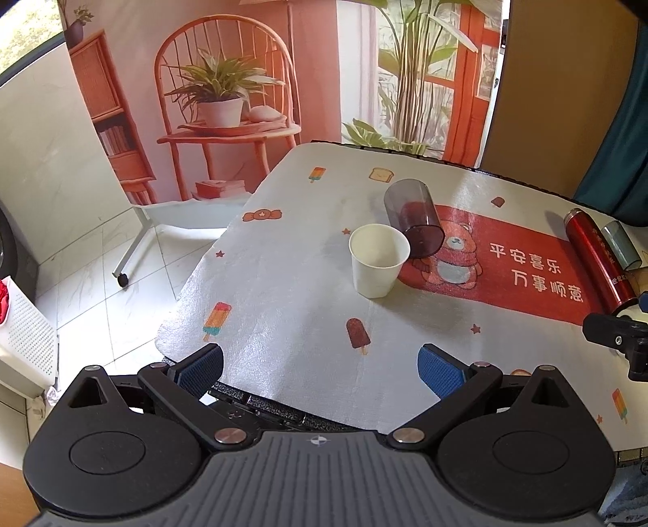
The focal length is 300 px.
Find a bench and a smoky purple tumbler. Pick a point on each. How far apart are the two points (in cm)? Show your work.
Bench: at (283, 324), depth: about 33.8 cm
Smoky purple tumbler: at (413, 219), depth: about 35.5 cm
Difference in the image plane: about 19.9 cm
Depth difference = 35.5 - 33.8 = 1.7 cm
Straight-line distance = sqrt(difference in the image plane^2 + depth difference^2) = sqrt(19.9^2 + 1.7^2) = 20.0 cm
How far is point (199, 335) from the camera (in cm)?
33.2
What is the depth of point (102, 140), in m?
0.785
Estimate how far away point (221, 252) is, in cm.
41.3
